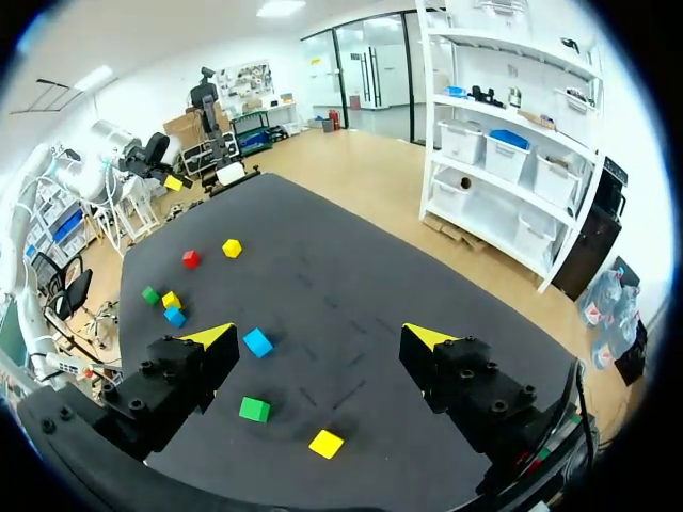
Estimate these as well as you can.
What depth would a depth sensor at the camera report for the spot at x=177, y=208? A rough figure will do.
Roughly 259 cm

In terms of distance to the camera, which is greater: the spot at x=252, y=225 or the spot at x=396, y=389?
The spot at x=252, y=225

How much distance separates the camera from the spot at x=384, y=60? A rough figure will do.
Roughly 255 cm

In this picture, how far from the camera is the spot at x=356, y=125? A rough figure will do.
Roughly 381 cm

